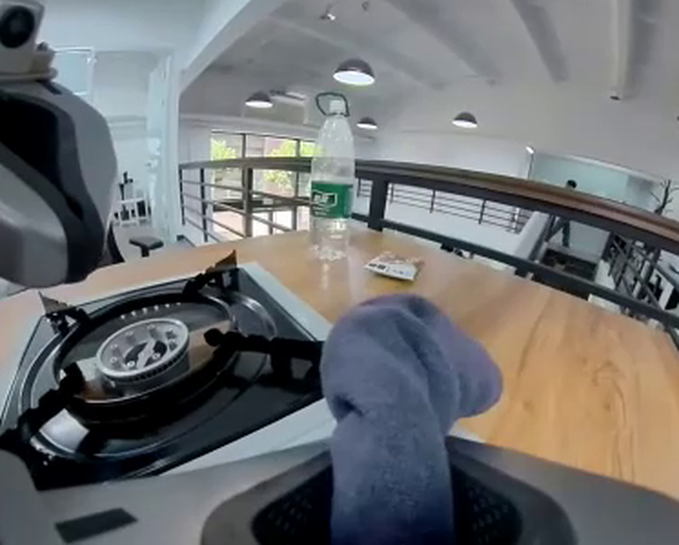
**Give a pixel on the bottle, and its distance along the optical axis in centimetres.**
(x=334, y=194), 55.1 cm

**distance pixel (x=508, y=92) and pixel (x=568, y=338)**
639.8 cm

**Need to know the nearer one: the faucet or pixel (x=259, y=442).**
I can't see the faucet here.

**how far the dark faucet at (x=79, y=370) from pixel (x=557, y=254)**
I'd need a view that shows the dark faucet, and this one doesn't.

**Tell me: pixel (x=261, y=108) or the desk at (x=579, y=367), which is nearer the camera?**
the desk at (x=579, y=367)

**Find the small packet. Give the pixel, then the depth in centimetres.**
(x=392, y=268), 51.4 cm

